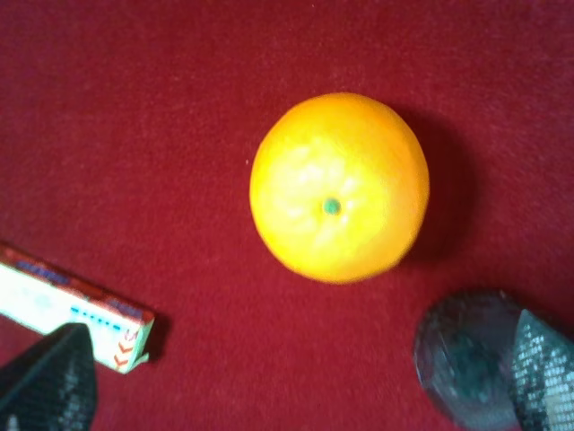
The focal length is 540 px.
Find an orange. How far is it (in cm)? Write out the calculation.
Location: (339, 184)
Edge pixels: (316, 278), (361, 96)
Span in the image = sqrt((361 - 316)**2 + (278 - 96)**2) = 187 px
Real span ~ 7.4 cm
Distance from the camera = focal length * real span / span in the image = 540 * 7.4 / 187 = 21.4 cm
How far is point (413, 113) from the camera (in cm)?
26.0
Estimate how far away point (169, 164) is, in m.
0.282
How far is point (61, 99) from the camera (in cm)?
28.6
